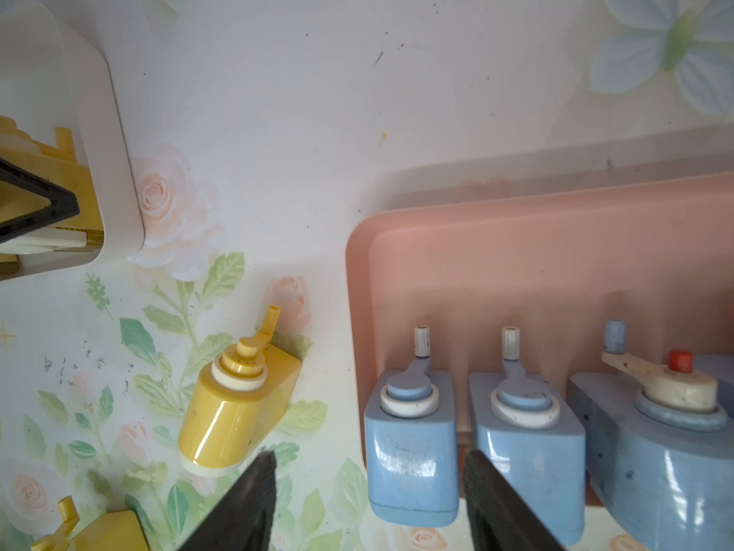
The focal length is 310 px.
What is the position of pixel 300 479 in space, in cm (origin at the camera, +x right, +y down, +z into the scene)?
(-6.1, 17.5, 27.6)

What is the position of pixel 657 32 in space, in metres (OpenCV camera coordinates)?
(0.181, -0.141, 0.197)

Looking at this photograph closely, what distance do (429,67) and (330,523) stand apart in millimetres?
361

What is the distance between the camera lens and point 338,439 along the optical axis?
26.6 centimetres

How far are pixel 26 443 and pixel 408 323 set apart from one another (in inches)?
17.90

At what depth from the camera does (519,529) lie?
0.062 m

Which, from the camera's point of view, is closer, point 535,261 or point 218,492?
point 535,261

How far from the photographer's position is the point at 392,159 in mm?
236

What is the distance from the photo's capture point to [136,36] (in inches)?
10.67

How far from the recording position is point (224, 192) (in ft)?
0.875

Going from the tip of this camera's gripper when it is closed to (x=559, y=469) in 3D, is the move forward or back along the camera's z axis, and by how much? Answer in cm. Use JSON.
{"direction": "forward", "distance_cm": 5.9}

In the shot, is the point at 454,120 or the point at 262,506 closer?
the point at 262,506

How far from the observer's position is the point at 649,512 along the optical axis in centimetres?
14.4

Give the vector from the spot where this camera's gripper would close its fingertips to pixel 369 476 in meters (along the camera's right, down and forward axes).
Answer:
(0.000, 0.057, 0.085)

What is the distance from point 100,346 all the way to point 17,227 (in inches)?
6.00

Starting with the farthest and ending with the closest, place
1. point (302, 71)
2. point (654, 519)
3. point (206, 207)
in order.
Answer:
point (206, 207) > point (302, 71) > point (654, 519)

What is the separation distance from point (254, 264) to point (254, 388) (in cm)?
10.5

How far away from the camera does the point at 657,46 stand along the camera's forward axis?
19.7cm

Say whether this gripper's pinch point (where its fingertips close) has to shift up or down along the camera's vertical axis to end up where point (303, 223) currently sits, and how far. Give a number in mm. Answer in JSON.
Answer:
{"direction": "up", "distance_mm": 93}

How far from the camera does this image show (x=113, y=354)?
0.307m

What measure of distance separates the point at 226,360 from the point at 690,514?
25.0 cm

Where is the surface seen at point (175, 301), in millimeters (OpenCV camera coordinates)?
(-177, 24, 286)

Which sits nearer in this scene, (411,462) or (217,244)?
(411,462)

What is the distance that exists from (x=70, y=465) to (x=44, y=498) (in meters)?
0.065

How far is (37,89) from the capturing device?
296 millimetres

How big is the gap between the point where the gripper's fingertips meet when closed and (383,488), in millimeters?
102

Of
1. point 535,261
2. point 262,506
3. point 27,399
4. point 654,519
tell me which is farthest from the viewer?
point 27,399
